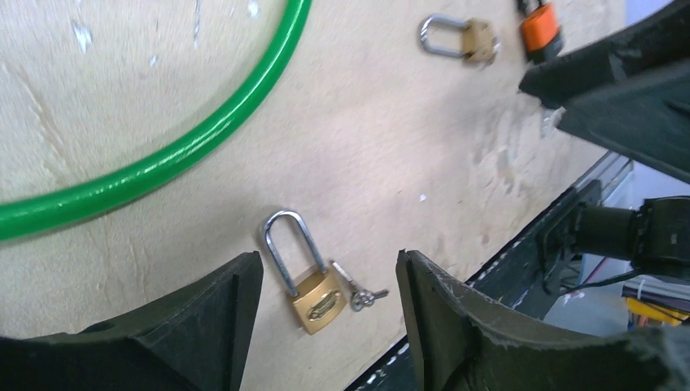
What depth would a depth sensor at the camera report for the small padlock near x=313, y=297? That's 0.193 metres.
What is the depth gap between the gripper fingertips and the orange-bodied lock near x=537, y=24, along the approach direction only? 0.250 metres ahead.
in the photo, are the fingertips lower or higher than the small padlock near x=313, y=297 The fingertips are higher in the photo.
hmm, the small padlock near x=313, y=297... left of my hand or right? From what I can see, left.
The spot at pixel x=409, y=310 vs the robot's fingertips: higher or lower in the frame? In the frame, the spot at pixel x=409, y=310 appears lower than the robot's fingertips.
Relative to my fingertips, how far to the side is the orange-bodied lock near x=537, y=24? I'd say 0.180 metres right.
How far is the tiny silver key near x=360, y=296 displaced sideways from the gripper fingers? Best guess: 0.014 metres right.
